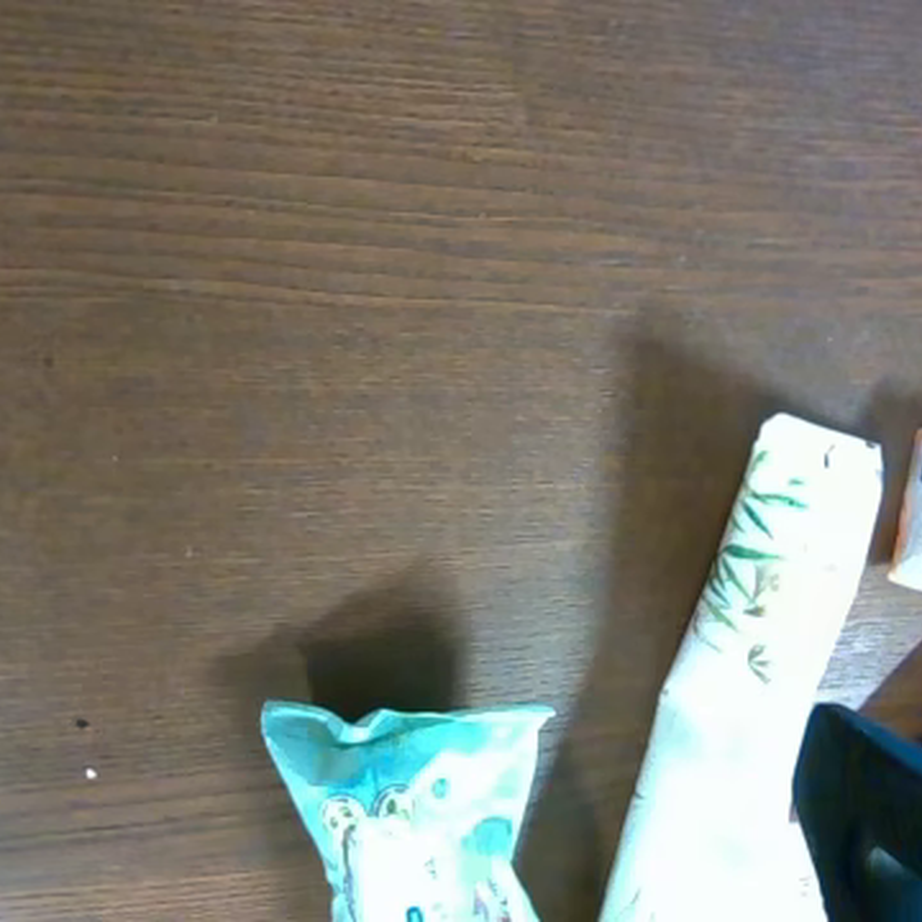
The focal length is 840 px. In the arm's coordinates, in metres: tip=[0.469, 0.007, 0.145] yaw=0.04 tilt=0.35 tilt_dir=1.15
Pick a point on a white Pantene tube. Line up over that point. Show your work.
White Pantene tube: at (705, 828)
Where the gripper would land: (304, 501)
Error right in the picture ≈ 0.119 m
Error up in the picture ≈ -0.097 m
Picture right, in the arm's axes = (cos(yaw), sin(yaw)) = (cos(0.04), sin(0.04)) = (0.999, 0.040)
Picture up, in the arm's axes = (-sin(yaw), cos(yaw)) = (-0.040, 0.999)
Move = error right · picture right + error up · picture up = 0.119 · (0.999, 0.040) + (-0.097) · (-0.040, 0.999) = (0.123, -0.092) m
Goal = tip + move = (0.469, 0.007) + (0.123, -0.092) = (0.592, -0.085) m
Distance to move = √(0.123² + (-0.092)²) = 0.154 m
Lined up before the move (within 0.02 m)? 0.154 ≥ 0.02, so no
